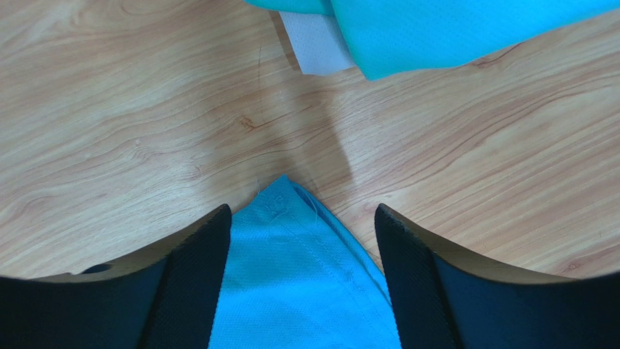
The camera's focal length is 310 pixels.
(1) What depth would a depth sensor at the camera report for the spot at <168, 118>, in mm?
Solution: 149 millimetres
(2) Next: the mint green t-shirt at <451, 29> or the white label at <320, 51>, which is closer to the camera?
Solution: The mint green t-shirt
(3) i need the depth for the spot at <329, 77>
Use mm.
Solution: 153 millimetres
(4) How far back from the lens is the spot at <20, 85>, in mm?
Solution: 136 millimetres
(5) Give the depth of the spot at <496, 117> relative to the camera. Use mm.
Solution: 172 millimetres
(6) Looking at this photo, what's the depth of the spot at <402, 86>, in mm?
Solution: 159 millimetres
